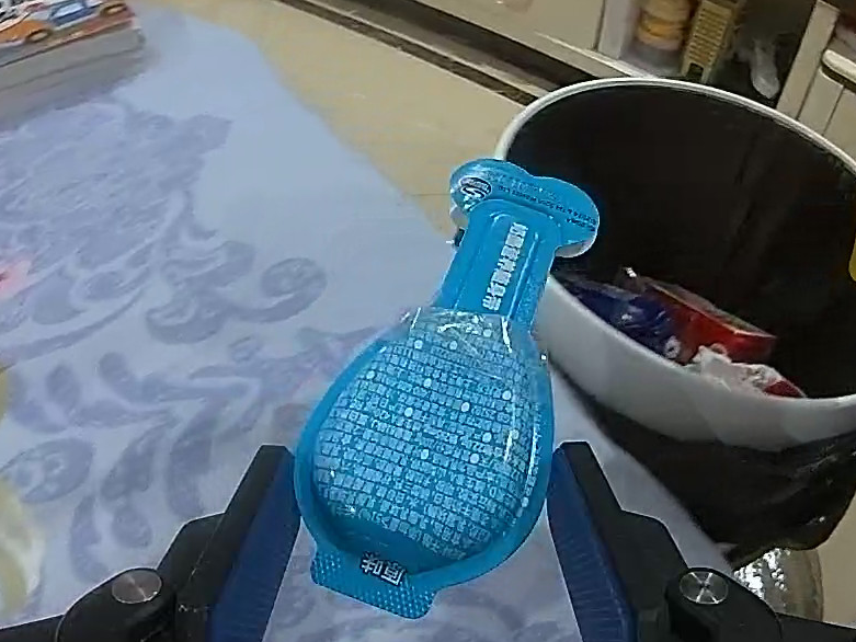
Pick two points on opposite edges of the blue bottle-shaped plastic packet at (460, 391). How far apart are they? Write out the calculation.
True size ≈ 3.8 cm
Opposite edges: (358, 356), (553, 423)
Apparent size = √((553 − 358)² + (423 − 356)²) = 206 px
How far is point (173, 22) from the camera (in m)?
0.38
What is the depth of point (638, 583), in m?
0.08
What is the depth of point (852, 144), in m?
0.93
